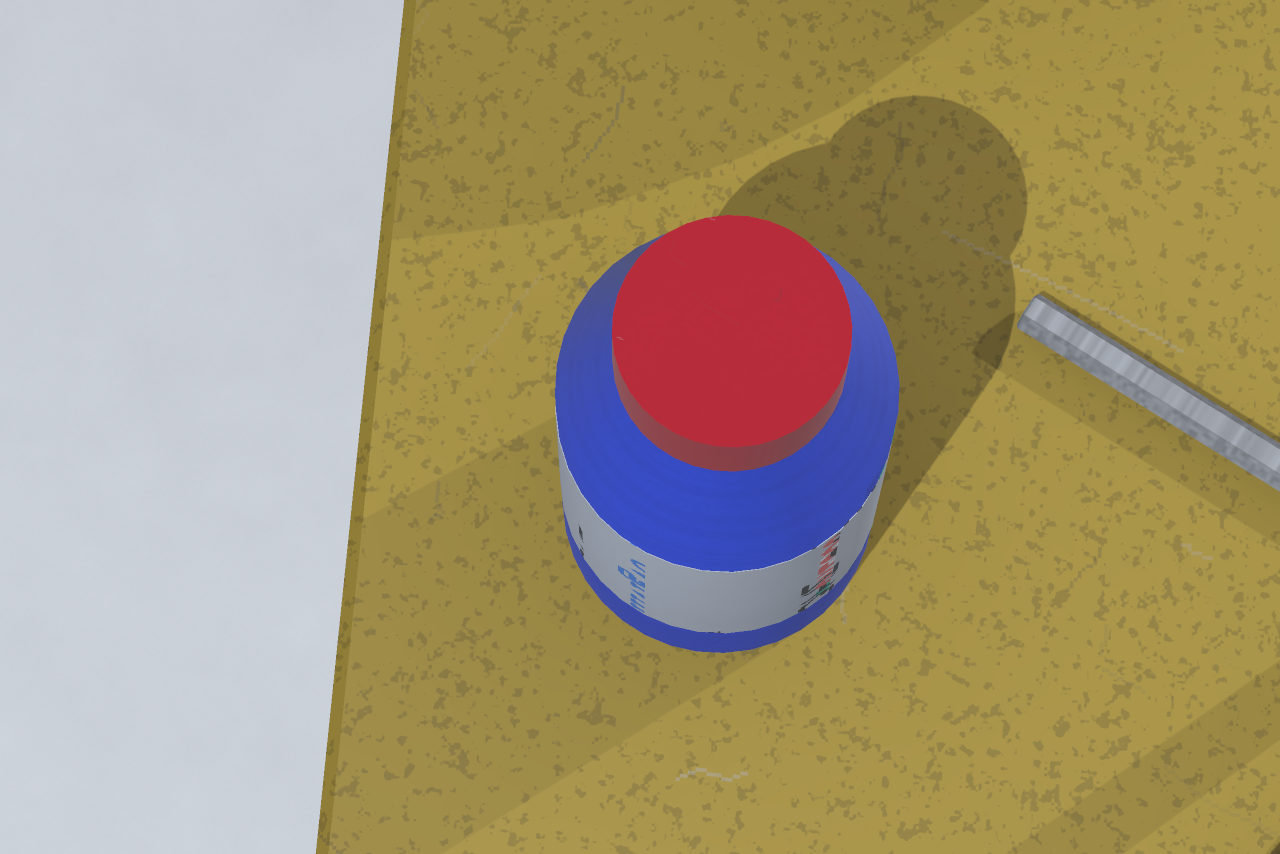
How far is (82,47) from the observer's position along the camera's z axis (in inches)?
59.38

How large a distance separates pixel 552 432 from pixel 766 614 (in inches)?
1.97

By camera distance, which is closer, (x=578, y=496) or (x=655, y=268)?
(x=655, y=268)

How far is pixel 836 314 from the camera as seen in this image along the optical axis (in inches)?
21.56

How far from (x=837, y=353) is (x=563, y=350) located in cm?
4.5

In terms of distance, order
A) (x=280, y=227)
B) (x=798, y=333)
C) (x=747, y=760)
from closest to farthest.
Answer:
(x=798, y=333), (x=747, y=760), (x=280, y=227)

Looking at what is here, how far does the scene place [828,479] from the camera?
56.5cm

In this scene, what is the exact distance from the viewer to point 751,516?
0.564m

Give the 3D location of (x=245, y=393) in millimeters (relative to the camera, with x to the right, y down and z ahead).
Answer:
(-133, -11, 1479)

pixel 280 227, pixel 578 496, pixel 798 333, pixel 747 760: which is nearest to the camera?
pixel 798 333

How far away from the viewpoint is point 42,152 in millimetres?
1499

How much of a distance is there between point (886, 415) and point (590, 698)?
8.2 cm

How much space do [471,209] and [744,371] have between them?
11.3cm

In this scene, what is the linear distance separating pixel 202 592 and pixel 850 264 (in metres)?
0.838

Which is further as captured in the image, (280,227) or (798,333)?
(280,227)

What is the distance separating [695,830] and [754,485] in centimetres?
8.4

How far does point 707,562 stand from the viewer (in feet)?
1.883

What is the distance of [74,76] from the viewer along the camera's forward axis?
1.506 metres

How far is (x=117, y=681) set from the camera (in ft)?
4.774

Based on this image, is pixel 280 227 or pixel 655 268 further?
pixel 280 227

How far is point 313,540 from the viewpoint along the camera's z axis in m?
1.467

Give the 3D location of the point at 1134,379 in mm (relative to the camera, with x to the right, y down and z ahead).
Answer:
(72, -7, 638)

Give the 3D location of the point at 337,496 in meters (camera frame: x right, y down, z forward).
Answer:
(-0.101, 0.023, 1.470)
